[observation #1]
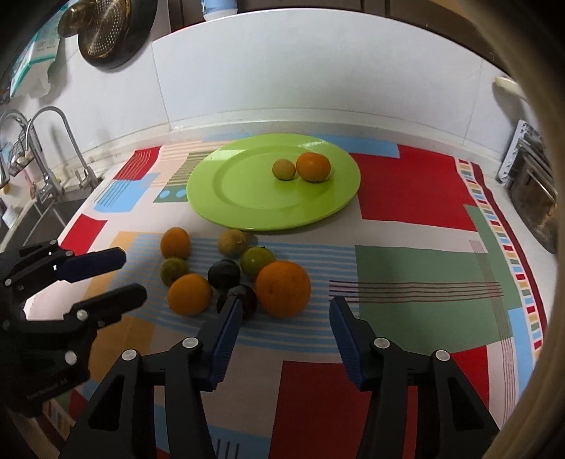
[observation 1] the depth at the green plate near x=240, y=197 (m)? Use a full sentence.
Relative to the camera, the green plate near x=240, y=197 sits at a depth of 0.247m.
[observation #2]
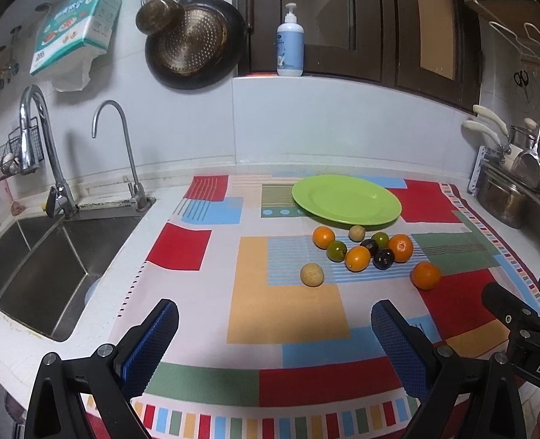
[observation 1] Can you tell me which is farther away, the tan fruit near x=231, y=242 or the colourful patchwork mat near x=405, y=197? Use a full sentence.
Checking the tan fruit near x=231, y=242 against the colourful patchwork mat near x=405, y=197, the farther from the camera turns out to be the colourful patchwork mat.
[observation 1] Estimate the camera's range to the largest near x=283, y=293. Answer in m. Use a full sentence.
Seen from the camera, the largest near x=283, y=293 lies at a depth of 0.138m.
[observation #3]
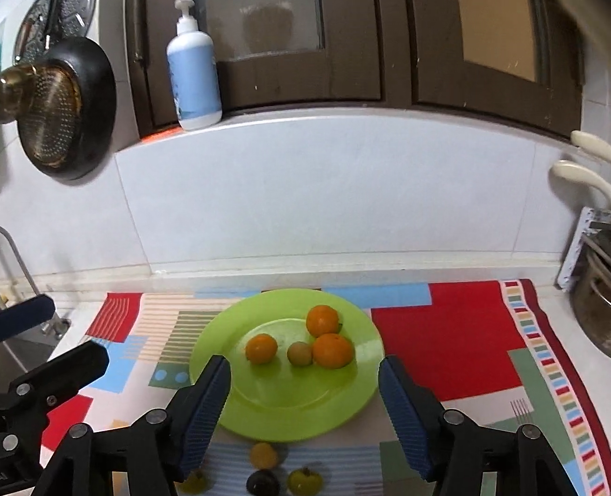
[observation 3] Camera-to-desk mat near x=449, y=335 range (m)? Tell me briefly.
The depth of the desk mat near x=449, y=335 is 0.319m.
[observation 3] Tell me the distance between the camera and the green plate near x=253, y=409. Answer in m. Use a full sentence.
Judging by eye, the green plate near x=253, y=409 is 0.244m from the camera.
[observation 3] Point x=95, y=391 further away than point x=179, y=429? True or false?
true
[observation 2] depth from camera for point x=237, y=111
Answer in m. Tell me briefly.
The photo places point x=237, y=111 at a depth of 0.473m.
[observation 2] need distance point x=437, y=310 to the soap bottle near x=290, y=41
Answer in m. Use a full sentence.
Point x=437, y=310 and the soap bottle near x=290, y=41 sit about 0.548m from each other.
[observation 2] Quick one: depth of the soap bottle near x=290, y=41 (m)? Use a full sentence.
The photo places the soap bottle near x=290, y=41 at a depth of 0.391m.
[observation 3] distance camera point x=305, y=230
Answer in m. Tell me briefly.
Point x=305, y=230 lies at roughly 0.377m from the camera.
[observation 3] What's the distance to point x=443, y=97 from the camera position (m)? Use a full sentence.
From where the picture was taken, point x=443, y=97 is about 0.333m away.
